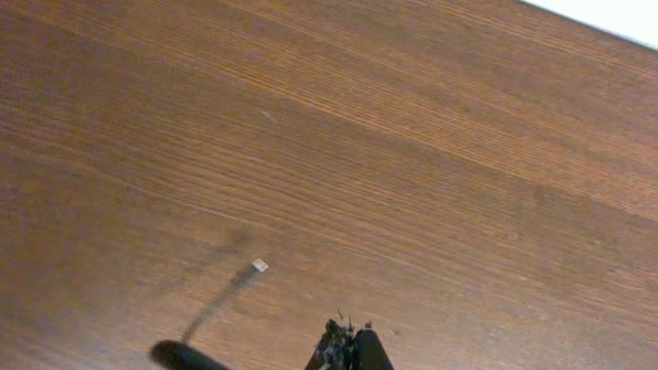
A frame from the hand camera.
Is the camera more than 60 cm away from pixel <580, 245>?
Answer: No
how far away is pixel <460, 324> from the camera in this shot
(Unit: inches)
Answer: Depth: 13.4 in.
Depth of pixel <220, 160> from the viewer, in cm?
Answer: Its depth is about 34.8 cm.
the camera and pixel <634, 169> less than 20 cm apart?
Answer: No
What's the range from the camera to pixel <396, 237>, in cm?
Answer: It's about 34.4 cm away.
